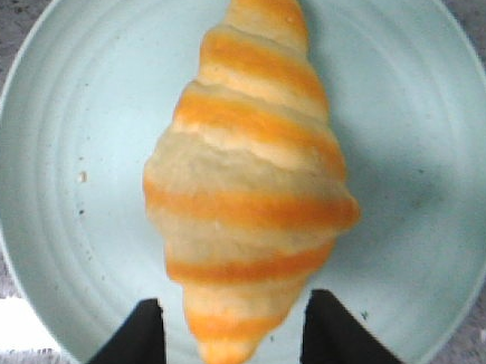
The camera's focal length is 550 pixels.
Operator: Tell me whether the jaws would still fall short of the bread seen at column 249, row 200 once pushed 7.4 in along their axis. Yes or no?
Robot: No.
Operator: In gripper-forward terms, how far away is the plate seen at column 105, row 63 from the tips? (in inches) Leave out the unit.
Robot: 5.5
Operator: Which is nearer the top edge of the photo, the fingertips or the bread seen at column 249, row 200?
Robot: The bread seen at column 249, row 200.
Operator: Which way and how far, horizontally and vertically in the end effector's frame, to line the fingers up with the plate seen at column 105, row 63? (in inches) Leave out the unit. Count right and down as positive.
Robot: (-2.2, -1.5)
